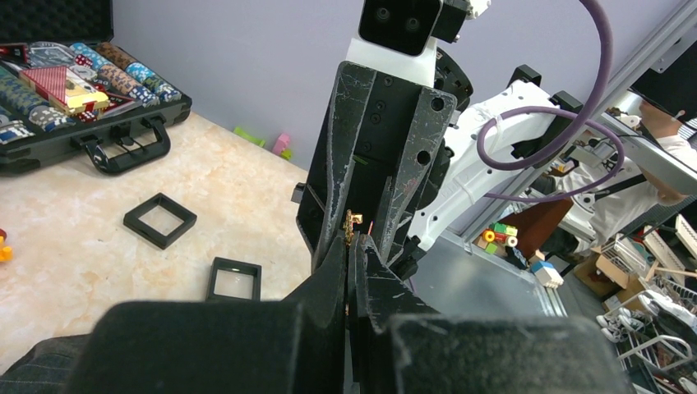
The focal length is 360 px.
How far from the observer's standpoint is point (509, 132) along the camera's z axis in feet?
1.354

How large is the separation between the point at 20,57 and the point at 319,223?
64.0cm

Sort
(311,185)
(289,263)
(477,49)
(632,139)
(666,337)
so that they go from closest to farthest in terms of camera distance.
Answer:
(311,185)
(289,263)
(477,49)
(632,139)
(666,337)

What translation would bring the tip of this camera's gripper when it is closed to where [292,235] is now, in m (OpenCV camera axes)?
(-0.112, 0.051, 0.490)

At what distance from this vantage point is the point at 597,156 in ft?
2.941

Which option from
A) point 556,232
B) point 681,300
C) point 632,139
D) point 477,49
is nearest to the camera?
point 477,49

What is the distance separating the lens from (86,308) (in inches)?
15.74

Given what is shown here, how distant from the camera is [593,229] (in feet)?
4.500

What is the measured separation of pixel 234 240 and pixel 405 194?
0.450 metres

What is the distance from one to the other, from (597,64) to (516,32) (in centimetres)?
16.9

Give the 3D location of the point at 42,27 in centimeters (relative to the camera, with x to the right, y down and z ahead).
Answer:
(-52.3, -28.4, 59.0)

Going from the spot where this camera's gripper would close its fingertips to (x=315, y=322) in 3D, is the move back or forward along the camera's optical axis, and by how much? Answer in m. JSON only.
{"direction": "back", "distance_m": 0.109}

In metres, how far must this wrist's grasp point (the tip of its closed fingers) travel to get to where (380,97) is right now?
0.100

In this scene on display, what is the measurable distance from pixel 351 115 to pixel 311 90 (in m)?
0.615

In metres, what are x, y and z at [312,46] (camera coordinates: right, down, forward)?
(-0.085, -0.308, 0.722)

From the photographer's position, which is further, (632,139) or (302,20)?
(632,139)

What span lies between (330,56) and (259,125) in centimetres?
24.1

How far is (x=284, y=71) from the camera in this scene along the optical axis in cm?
75.9

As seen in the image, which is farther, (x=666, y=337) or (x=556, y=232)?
(x=666, y=337)

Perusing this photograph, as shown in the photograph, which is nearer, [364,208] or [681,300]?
[364,208]

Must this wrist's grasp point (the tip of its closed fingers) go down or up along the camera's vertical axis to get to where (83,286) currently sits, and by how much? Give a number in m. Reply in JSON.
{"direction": "down", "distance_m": 0.087}

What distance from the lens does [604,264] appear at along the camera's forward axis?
2.860 m

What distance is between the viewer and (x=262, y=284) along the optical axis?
1.757 feet

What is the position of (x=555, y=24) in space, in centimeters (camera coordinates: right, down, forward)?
(36.4, -31.4, 63.7)

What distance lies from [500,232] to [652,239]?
9.649 feet

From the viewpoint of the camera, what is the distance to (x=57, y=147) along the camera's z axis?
490mm

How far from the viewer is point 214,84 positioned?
0.798m
